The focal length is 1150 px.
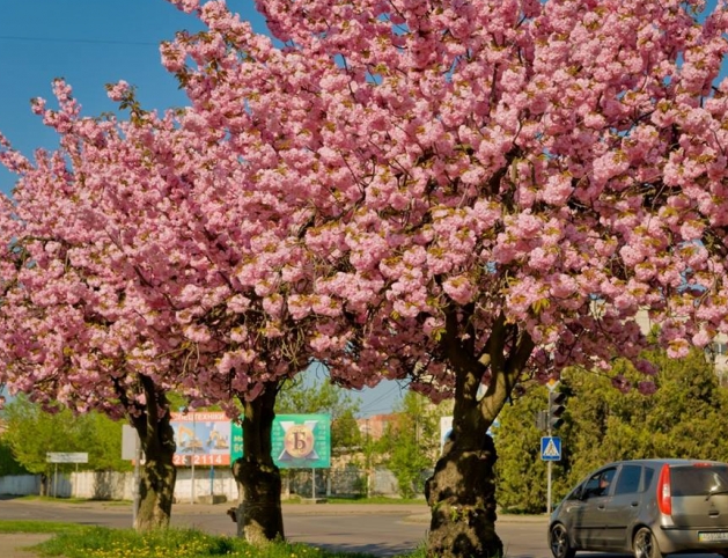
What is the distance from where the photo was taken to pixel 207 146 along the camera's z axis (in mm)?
12203

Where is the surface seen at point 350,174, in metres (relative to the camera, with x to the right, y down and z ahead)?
(-0.12, -0.94, 10.30)

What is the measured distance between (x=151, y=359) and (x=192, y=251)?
1.39 m

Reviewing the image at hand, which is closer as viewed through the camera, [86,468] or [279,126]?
[279,126]

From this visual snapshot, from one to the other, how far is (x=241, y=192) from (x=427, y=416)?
52.0 metres

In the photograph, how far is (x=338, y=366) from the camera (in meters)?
15.4

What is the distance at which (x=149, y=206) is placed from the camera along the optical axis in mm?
14320

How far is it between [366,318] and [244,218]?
6.45 ft

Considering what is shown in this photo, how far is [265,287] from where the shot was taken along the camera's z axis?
1030 cm

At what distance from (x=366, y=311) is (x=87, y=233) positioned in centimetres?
730

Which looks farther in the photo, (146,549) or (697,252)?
(146,549)

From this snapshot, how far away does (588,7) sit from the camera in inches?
432

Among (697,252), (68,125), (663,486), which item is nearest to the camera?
(697,252)

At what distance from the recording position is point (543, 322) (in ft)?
30.9

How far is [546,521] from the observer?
3565 cm

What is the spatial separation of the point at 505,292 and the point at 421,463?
53.4 metres

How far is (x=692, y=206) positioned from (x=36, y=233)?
12.3 meters

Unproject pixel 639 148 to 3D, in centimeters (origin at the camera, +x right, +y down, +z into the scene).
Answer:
(226, -107, 939)

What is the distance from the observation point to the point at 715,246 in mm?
9829

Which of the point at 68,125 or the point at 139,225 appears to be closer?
the point at 139,225

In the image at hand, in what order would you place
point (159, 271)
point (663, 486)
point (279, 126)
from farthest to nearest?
1. point (663, 486)
2. point (159, 271)
3. point (279, 126)

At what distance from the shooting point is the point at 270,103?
438 inches

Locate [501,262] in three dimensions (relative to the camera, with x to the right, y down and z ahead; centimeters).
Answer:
(108, -13, 903)
